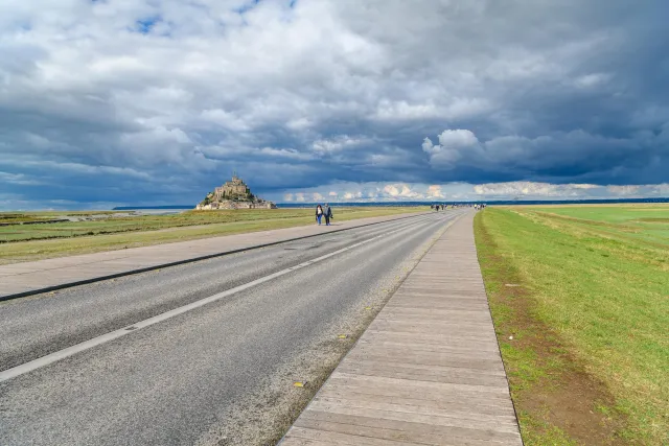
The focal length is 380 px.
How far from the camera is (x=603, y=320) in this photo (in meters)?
7.36

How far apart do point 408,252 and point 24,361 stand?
48.8 ft

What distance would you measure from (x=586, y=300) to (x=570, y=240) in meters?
24.3

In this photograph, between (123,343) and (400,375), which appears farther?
(123,343)

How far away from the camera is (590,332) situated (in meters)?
6.37

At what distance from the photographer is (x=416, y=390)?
4.12 m

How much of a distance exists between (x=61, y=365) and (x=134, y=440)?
8.28 feet

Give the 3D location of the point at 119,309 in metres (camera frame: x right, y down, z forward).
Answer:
(-4.50, 1.82, 7.93)

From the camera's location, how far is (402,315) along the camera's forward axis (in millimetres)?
6996

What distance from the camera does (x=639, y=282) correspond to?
1435cm

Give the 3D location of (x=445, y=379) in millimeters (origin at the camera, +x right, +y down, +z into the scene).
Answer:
(1281, 1804, 4359)

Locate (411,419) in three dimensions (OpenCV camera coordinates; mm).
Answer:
(717, 1834, 3535)

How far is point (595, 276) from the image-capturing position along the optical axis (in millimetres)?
13586

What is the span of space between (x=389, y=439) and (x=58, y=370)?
4404 mm

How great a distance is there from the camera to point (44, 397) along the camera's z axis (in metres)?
4.21

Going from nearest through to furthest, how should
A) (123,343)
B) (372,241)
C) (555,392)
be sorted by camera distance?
(555,392)
(123,343)
(372,241)

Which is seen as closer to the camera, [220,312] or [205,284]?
[220,312]

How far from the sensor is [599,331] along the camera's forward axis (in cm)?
648

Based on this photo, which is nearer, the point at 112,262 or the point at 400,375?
the point at 400,375

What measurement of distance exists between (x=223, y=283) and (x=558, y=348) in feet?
26.8

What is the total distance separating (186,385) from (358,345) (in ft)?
7.70

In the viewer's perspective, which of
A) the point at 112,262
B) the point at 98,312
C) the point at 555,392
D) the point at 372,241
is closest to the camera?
the point at 555,392

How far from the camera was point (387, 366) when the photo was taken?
4.78 metres
